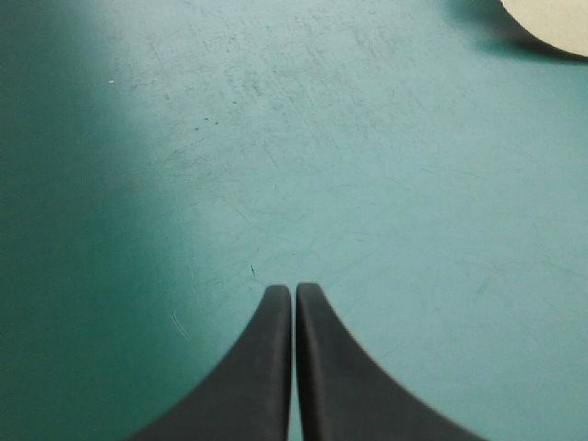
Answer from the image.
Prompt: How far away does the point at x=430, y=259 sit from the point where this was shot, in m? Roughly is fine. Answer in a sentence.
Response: Looking through the camera, the point at x=430, y=259 is about 0.30 m away.

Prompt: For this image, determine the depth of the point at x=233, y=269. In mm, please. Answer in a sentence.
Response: The camera sees the point at x=233, y=269 at a depth of 294 mm.

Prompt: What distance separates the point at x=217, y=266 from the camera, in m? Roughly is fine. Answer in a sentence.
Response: The z-distance from the camera to the point at x=217, y=266 is 0.30 m.

